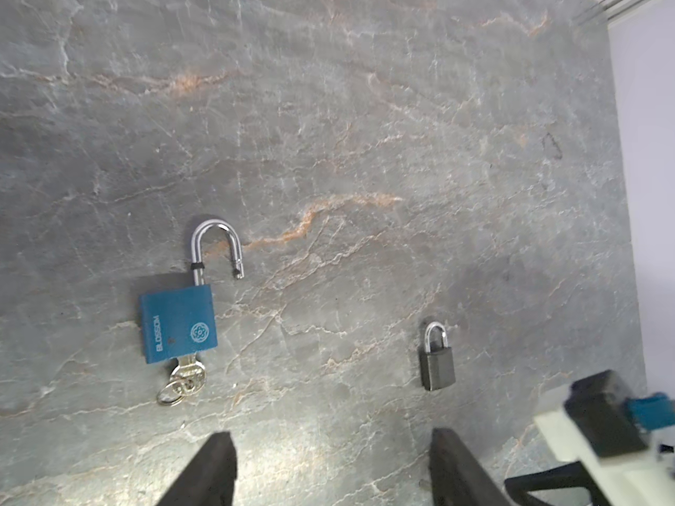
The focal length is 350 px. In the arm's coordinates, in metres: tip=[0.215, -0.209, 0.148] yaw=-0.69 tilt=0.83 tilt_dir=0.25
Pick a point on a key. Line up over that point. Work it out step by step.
Key: at (188, 378)
Spot straight below the gripper: (195, 381)
Gap right in the image: about -0.004 m
Gap up in the image: about 0.002 m
Image right, in the arm's axes = (cos(yaw), sin(yaw)) = (cos(-0.69), sin(-0.69)) = (0.771, -0.637)
Image up, in the arm's axes = (-sin(yaw), cos(yaw)) = (0.637, 0.771)
Move = gap right * image right + gap up * image up = -0.004 * (0.771, -0.637) + 0.002 * (0.637, 0.771) = (-0.002, 0.004) m
Goal = tip + move = (0.215, -0.209) + (-0.002, 0.004) = (0.213, -0.205) m
Distance to move = sqrt((-0.002)^2 + 0.004^2) = 0.004 m
Lined up already (within 0.02 m)? 0.004 < 0.02, so yes
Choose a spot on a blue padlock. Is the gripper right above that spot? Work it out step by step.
Blue padlock: at (179, 331)
Spot straight below the gripper: (195, 381)
Gap right in the image: about -0.014 m
Gap up in the image: about 0.028 m
Image right, in the arm's axes = (cos(yaw), sin(yaw)) = (cos(-0.69), sin(-0.69)) = (0.771, -0.637)
Image up, in the arm's axes = (-sin(yaw), cos(yaw)) = (0.637, 0.771)
Move = gap right * image right + gap up * image up = -0.014 * (0.771, -0.637) + 0.028 * (0.637, 0.771) = (0.007, 0.031) m
Goal = tip + move = (0.215, -0.209) + (0.007, 0.031) = (0.222, -0.178) m
Distance to move = sqrt(0.007^2 + 0.031^2) = 0.032 m
Lined up (within 0.02 m)? 0.032 >= 0.02, so no
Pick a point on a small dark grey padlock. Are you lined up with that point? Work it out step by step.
Small dark grey padlock: at (436, 360)
Spot straight below the gripper: (195, 381)
Gap right in the image: about 0.192 m
Gap up in the image: about -0.001 m
Image right, in the arm's axes = (cos(yaw), sin(yaw)) = (cos(-0.69), sin(-0.69)) = (0.771, -0.637)
Image up, in the arm's axes = (-sin(yaw), cos(yaw)) = (0.637, 0.771)
Move = gap right * image right + gap up * image up = 0.192 * (0.771, -0.637) + (-0.001) * (0.637, 0.771) = (0.147, -0.123) m
Goal = tip + move = (0.215, -0.209) + (0.147, -0.123) = (0.362, -0.332) m
Distance to move = sqrt(0.147^2 + (-0.123)^2) = 0.192 m
Lined up (within 0.02 m)? 0.192 >= 0.02, so no
